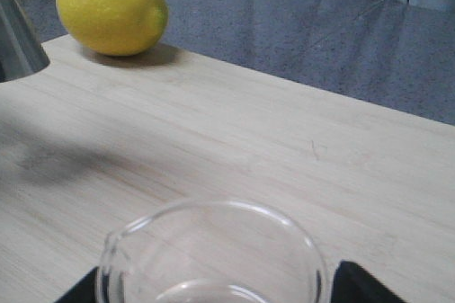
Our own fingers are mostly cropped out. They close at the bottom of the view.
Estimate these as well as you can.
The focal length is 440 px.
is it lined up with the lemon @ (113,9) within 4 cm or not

No.

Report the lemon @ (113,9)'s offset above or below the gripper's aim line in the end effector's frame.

Up by 7.0 cm.

